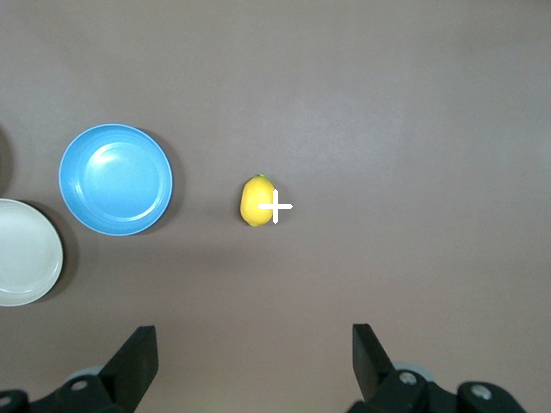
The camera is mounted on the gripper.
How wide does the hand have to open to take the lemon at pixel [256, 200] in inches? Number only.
2.3
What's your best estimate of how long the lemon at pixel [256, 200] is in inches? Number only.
3.6
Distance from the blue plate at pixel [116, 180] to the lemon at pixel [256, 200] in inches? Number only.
10.4
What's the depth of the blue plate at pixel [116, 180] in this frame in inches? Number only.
23.7
